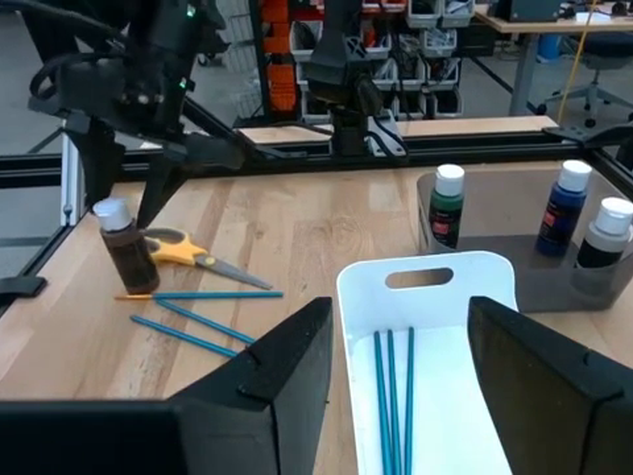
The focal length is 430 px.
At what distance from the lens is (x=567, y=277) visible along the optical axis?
349mm

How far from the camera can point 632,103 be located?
280.2 cm

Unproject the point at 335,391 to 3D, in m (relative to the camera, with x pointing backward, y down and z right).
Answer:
(-0.339, 0.123, 0.016)

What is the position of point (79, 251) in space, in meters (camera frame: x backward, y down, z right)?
(-0.520, 0.016, -0.273)

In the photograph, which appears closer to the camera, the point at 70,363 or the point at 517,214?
the point at 70,363

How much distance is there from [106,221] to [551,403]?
1.333 feet

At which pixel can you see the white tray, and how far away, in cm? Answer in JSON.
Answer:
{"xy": [425, 346], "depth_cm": 36.1}

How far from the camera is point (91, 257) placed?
0.51 meters

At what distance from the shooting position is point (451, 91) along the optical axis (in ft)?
7.19

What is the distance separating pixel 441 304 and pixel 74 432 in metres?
0.35

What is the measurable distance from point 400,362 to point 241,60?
256.4cm

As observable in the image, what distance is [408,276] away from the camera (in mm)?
366

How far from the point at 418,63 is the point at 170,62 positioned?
6.548ft

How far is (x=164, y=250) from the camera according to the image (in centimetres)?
49.1

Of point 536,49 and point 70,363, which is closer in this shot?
point 70,363

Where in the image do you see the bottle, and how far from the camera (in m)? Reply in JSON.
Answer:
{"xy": [132, 257], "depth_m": 0.427}

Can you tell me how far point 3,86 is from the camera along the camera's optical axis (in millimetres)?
3729

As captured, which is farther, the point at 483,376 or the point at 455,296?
the point at 455,296

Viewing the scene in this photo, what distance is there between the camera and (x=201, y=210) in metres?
0.58
